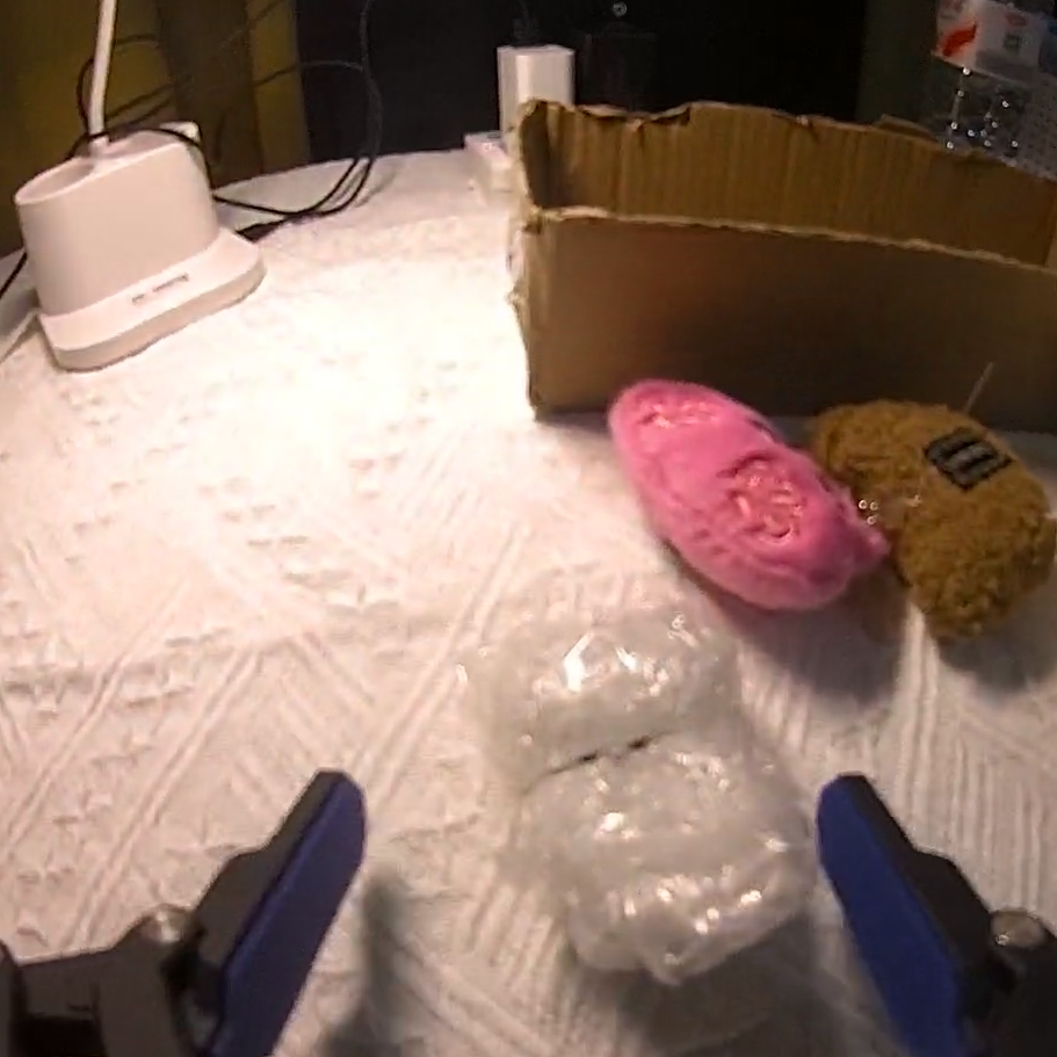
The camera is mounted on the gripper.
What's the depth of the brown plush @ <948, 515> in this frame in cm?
15
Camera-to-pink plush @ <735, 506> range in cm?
15
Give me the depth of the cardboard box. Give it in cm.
18
